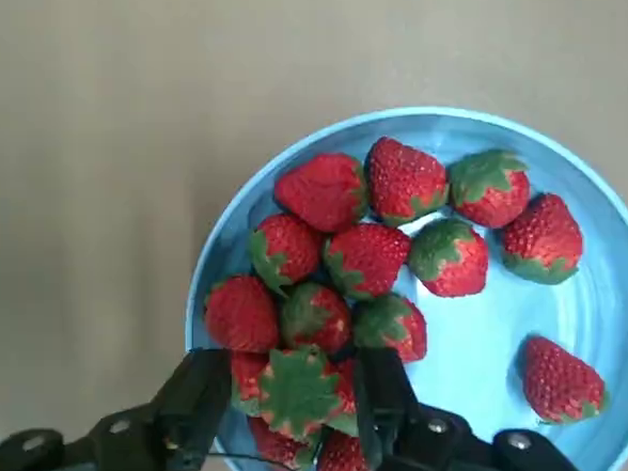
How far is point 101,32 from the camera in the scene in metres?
0.19

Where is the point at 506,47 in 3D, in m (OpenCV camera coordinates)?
(0.084, -0.082, 0.177)

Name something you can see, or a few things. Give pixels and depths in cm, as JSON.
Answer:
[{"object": "blue plate", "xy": [606, 285], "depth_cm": 17.5}, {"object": "dark red strawberries", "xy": [376, 255], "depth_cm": 16.4}]

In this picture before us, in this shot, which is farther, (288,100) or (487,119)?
(288,100)

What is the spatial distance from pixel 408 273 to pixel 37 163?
18.0cm

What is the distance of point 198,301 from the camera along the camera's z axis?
6.87 inches

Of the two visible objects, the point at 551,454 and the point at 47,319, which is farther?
the point at 47,319

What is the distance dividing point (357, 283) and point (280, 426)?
5.9 centimetres

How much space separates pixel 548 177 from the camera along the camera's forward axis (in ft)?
0.55

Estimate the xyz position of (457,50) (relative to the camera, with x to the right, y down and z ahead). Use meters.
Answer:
(0.063, -0.081, 0.178)

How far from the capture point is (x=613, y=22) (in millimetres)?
173

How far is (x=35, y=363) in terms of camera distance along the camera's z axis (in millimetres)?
210

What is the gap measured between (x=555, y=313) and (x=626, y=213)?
54 millimetres

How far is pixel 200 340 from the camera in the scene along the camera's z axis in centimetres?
17.8

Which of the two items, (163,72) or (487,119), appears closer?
(487,119)

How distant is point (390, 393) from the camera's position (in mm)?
111

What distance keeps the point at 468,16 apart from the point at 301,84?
77 mm

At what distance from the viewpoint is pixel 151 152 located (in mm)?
192
